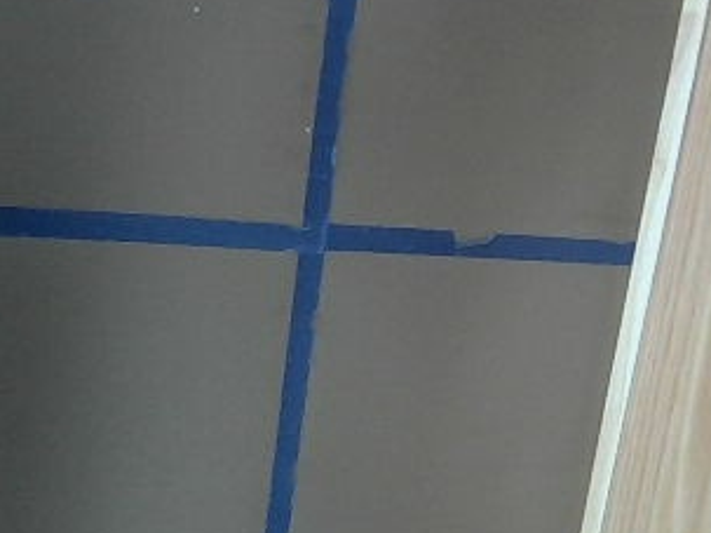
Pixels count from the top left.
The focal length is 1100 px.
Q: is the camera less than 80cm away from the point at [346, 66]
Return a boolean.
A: True
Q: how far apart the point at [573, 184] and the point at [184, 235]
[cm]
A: 14.8
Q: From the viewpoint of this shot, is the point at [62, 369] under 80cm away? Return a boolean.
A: True
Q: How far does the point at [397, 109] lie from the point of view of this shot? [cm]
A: 39.1
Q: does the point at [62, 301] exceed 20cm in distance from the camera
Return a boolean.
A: True
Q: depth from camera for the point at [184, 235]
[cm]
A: 38.2
